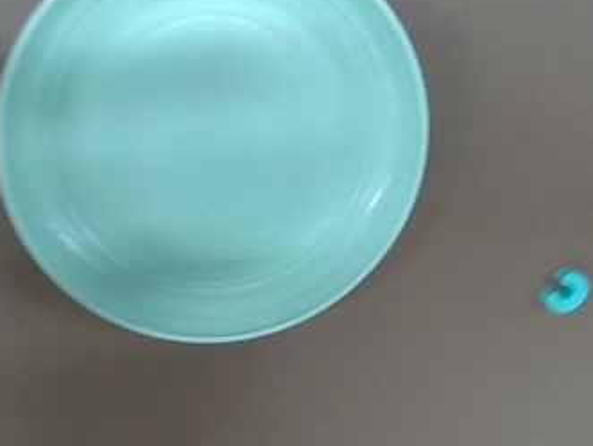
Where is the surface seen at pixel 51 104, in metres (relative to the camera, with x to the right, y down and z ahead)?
(-0.112, -0.054, 0.306)

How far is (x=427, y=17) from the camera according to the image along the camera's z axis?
1.121 feet

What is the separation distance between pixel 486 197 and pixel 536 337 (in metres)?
0.099

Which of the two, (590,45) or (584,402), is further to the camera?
(584,402)

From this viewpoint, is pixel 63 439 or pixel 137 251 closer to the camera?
pixel 137 251

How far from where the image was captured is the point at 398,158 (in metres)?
0.342

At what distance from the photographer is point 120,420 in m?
0.385

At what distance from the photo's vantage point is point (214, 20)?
0.314 metres

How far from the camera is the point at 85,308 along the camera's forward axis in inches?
14.04

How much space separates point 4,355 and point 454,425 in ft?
0.883

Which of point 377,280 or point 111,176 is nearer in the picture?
point 111,176

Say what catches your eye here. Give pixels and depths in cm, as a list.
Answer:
- green plate (208,128): 33.1 cm

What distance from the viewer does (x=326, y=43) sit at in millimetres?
327

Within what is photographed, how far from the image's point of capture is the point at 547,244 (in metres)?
0.403

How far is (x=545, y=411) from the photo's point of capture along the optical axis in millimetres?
447

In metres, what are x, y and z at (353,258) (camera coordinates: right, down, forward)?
(0.028, 0.018, 0.354)

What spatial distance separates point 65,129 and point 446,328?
0.239 meters

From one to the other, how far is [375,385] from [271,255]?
113 mm
